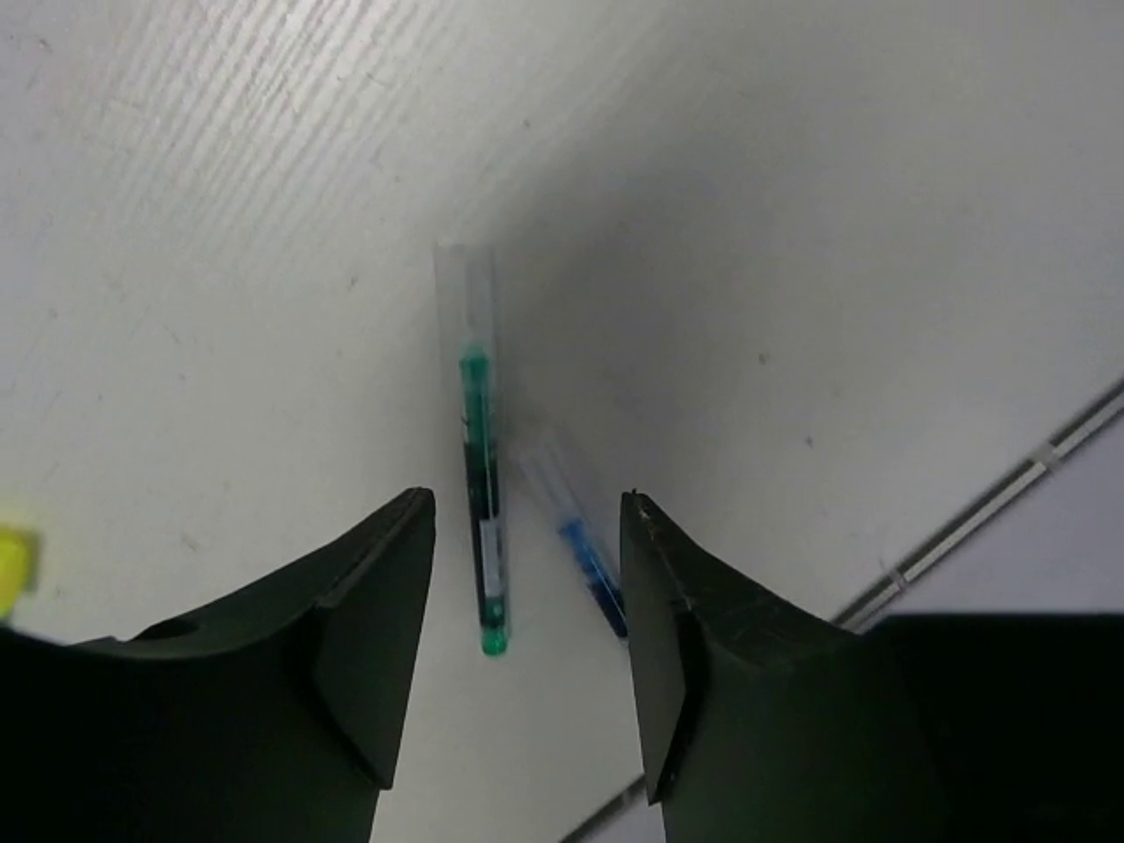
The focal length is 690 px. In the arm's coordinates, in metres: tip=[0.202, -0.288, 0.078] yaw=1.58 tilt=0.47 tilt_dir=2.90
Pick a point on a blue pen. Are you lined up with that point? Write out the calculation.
Blue pen: pixel (536, 455)
Where the gripper would land: (506, 399)
Offset right in the picture ~ 0.009 m
Offset up in the picture ~ -0.019 m
Picture right, in the arm's axes = (cos(yaw), sin(yaw)) = (cos(1.58), sin(1.58)) = (-0.009, 1.000)
Picture up, in the arm's axes = (-sin(yaw), cos(yaw)) = (-1.000, -0.009)
Move = offset right * picture right + offset up * picture up = 0.009 * (-0.009, 1.000) + (-0.019) * (-1.000, -0.009) = (0.019, 0.009) m
Target = tip + move = (0.202, -0.288) + (0.019, 0.009) = (0.221, -0.279) m
Distance to move = sqrt(0.019**2 + 0.009**2) = 0.021 m
Lined up (within 0.02 m)? 0.021 >= 0.02, so no
